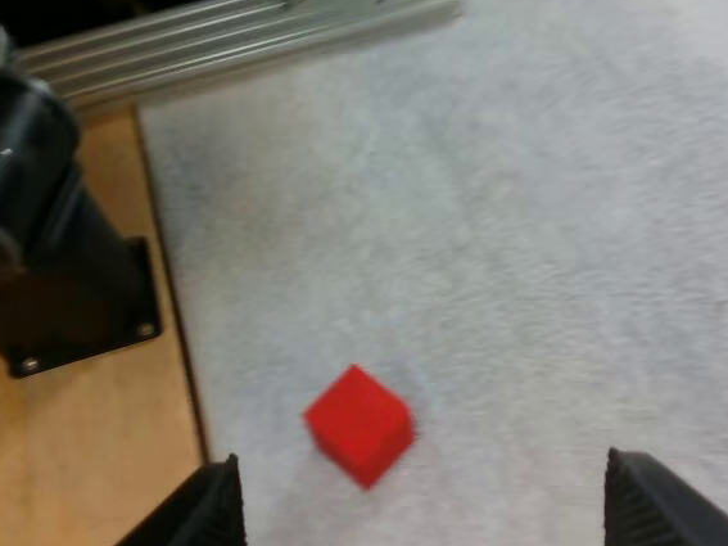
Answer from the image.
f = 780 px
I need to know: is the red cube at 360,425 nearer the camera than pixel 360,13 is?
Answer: yes
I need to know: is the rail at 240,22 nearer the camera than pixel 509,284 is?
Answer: no
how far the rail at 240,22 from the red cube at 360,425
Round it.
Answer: 36 cm
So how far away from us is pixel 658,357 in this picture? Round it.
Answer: 42 cm
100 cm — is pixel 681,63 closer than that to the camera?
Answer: yes
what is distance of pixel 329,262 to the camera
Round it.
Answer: 48 cm
